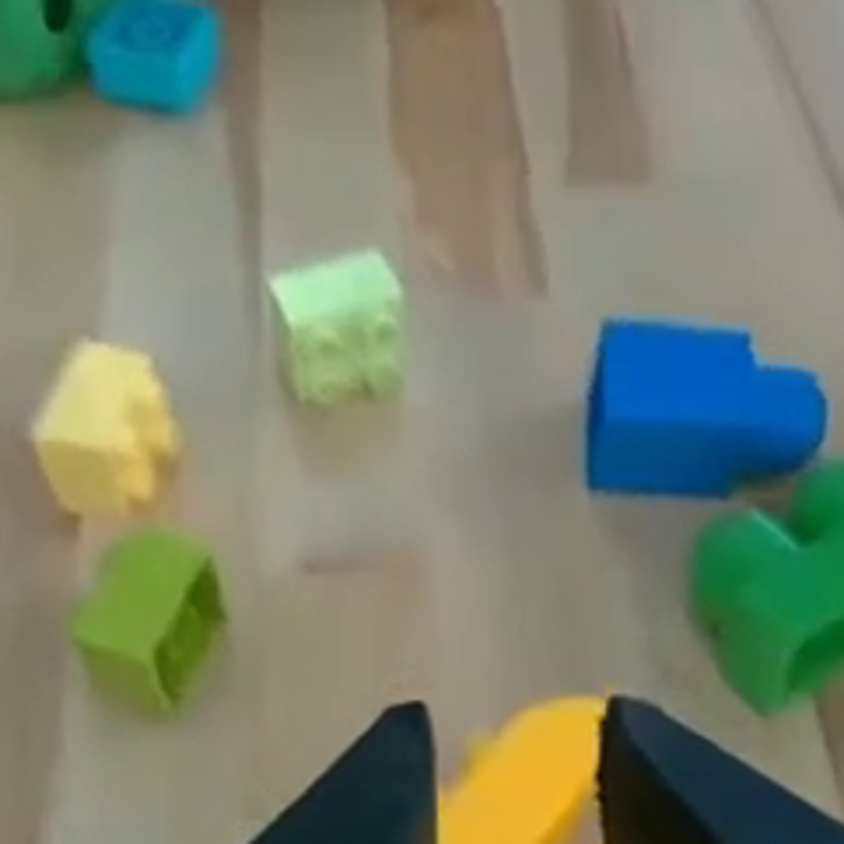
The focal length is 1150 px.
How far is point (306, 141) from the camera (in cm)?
37.9
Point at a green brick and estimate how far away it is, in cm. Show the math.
Location: (152, 611)
Opposite edges: (113, 694), (190, 540)
Size in the image = √((190 − 113)² + (694 − 540)²) = 172 px
True size ≈ 3.8 cm
Depth = focal length × true size / size in the image = 1150 × 3.8 / 172 = 25.4 cm
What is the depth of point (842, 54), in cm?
40.8
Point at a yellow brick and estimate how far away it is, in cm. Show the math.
Location: (106, 436)
Opposite edges: (76, 349), (129, 508)
Size in the image = √((129 − 76)² + (508 − 349)²) = 168 px
True size ≈ 4.2 cm
Depth = focal length × true size / size in the image = 1150 × 4.2 / 168 = 28.8 cm
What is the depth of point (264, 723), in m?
0.268
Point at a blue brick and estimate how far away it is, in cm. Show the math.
Location: (152, 40)
Opposite edges: (88, 38), (218, 64)
Size in the image = √((218 − 88)² + (64 − 38)²) = 133 px
True size ≈ 4.2 cm
Depth = focal length × true size / size in the image = 1150 × 4.2 / 133 = 36.3 cm
